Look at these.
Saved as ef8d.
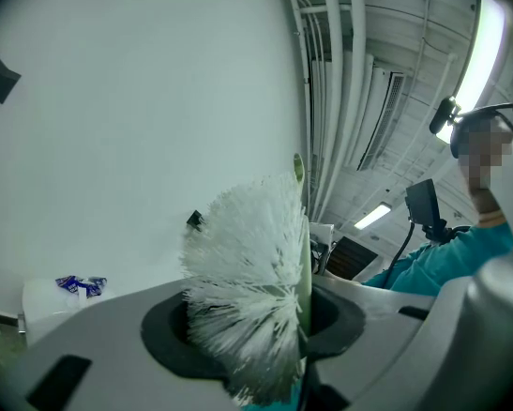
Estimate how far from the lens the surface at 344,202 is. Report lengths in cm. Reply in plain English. Its depth is about 280.3 centimetres.
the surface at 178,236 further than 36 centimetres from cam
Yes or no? yes
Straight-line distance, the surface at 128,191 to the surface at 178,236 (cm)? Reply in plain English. That's roughly 40.1 centimetres.
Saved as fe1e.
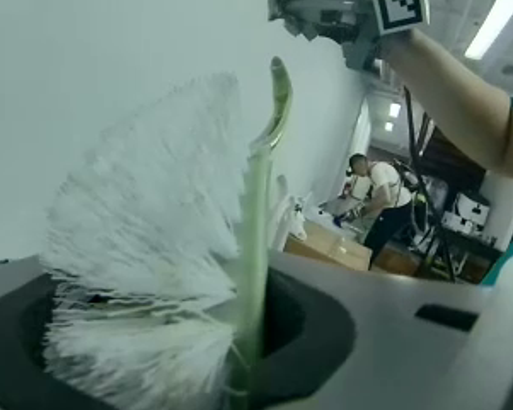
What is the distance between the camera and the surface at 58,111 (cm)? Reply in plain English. 47.3 centimetres from the camera.
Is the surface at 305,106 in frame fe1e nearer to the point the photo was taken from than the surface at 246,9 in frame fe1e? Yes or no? no
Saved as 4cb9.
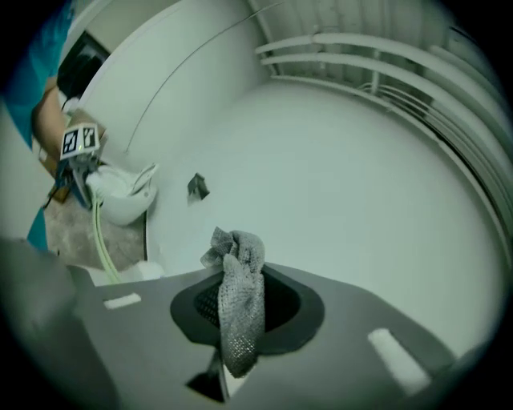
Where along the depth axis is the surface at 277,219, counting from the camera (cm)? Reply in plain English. Roughly 59.2 centimetres from the viewpoint.
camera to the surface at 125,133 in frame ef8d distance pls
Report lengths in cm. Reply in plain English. The camera is 35.7 centimetres from the surface at 125,133 in frame ef8d.
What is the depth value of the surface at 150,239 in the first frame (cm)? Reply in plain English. Maybe 61.5 centimetres.
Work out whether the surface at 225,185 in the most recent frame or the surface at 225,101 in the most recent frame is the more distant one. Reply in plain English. That's the surface at 225,101 in the most recent frame.
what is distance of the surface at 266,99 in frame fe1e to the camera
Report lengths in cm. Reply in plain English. Close to 136.2 centimetres.
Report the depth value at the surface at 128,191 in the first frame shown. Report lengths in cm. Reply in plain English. Roughly 45.1 centimetres from the viewpoint.
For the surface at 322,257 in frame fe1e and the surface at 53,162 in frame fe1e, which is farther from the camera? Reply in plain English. It would be the surface at 322,257 in frame fe1e.
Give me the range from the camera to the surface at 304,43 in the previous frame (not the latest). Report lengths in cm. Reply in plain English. About 149.9 centimetres from the camera.
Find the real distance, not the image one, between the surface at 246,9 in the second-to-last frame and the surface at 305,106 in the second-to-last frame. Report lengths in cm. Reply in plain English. That's roughly 107.6 centimetres.
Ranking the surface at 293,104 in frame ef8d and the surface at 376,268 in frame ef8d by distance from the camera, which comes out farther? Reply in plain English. The surface at 376,268 in frame ef8d is farther.
